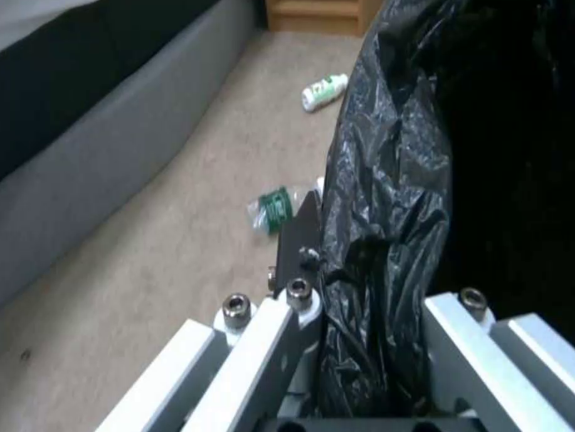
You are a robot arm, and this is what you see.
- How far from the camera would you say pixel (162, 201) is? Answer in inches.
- About 27.6 inches from the camera.
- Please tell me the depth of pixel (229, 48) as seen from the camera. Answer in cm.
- That's 102.5 centimetres.
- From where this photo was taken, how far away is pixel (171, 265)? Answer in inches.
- The depth is 23.0 inches.
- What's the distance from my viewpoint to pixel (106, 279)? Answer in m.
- The camera is 0.587 metres from pixel (106, 279).
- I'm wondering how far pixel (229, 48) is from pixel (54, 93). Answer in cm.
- Somewhere around 57.8 centimetres.
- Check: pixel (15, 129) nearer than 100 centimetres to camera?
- Yep
